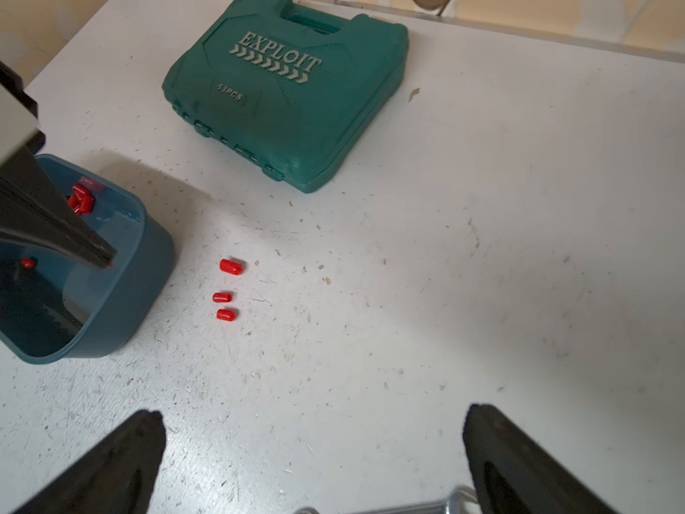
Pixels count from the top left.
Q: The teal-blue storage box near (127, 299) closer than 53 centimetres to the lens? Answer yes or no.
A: Yes.
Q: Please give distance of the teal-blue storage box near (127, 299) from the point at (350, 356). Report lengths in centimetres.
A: Approximately 21.5 centimetres.
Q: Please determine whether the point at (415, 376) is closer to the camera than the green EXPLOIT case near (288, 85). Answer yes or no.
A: Yes.
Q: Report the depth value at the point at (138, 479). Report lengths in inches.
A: Estimated at 3.3 inches.
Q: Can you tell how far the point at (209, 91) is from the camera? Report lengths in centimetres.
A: Maybe 33.6 centimetres.
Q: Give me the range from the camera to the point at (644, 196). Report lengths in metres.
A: About 0.291 metres from the camera.
